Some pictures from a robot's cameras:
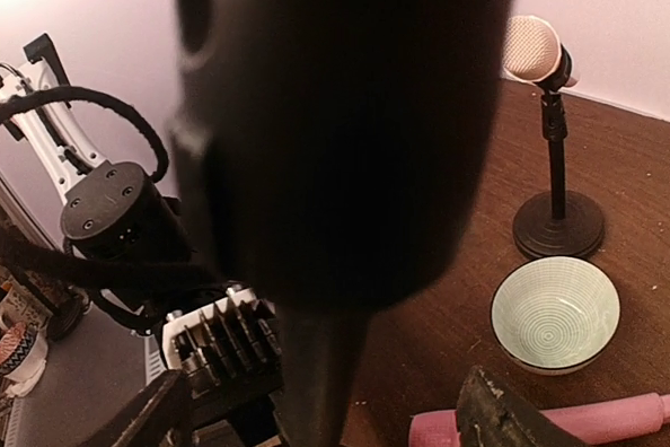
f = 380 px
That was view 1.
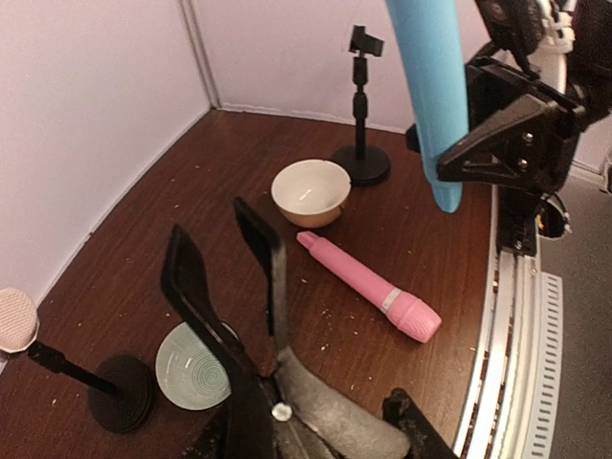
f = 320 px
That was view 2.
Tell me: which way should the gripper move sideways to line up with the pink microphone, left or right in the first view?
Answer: right
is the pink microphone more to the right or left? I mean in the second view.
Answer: right
